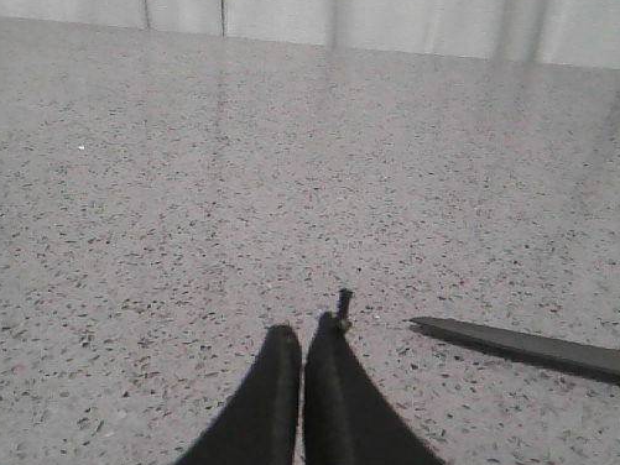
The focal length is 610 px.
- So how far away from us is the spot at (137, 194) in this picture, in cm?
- 30.6cm
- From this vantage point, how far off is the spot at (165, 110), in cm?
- 40.6cm
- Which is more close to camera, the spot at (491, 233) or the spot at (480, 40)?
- The spot at (491, 233)
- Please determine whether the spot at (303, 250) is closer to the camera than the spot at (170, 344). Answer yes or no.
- No
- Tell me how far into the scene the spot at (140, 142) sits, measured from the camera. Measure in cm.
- 35.9cm
